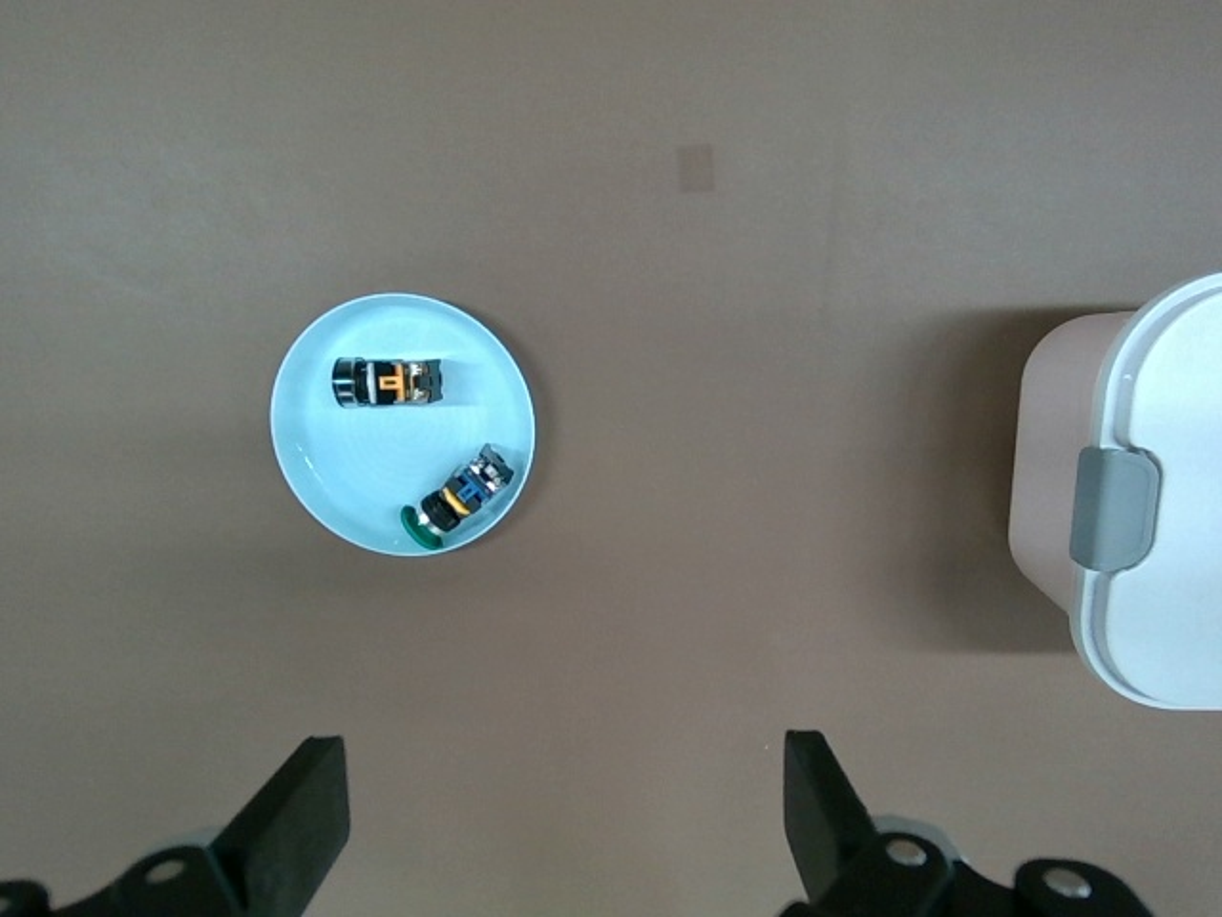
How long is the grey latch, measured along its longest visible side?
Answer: 6.7 centimeters
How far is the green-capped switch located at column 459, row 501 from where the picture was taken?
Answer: 50.5 centimeters
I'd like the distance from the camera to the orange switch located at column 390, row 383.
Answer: 48.9 centimeters
